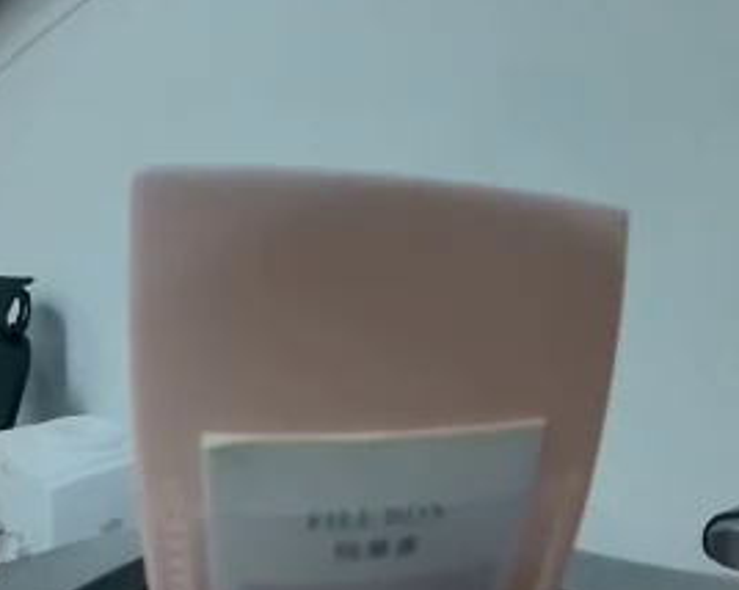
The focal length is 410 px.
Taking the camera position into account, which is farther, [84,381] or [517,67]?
[84,381]

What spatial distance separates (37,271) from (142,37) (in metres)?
0.77

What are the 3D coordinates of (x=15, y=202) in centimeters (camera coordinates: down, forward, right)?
(-34.1, 116.8, -125.7)

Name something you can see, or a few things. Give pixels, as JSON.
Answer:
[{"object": "folder", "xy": [376, 310]}]

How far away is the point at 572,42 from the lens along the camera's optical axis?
1.780 ft

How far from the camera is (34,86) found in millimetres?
1201

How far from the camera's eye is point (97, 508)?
0.58m

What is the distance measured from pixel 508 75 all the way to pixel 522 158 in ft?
0.44

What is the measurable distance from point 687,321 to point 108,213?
1.17 m

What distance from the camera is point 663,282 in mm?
491

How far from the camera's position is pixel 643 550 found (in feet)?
1.52

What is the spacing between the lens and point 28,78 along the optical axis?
1234 millimetres

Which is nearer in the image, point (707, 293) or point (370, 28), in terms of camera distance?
point (707, 293)

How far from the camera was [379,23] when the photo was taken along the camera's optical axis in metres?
0.66

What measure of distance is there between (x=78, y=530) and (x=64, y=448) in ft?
0.54

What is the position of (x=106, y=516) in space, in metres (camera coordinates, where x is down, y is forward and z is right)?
(0.397, 0.596, -0.457)

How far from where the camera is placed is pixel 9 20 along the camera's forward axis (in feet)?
4.83

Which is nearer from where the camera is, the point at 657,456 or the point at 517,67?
the point at 657,456
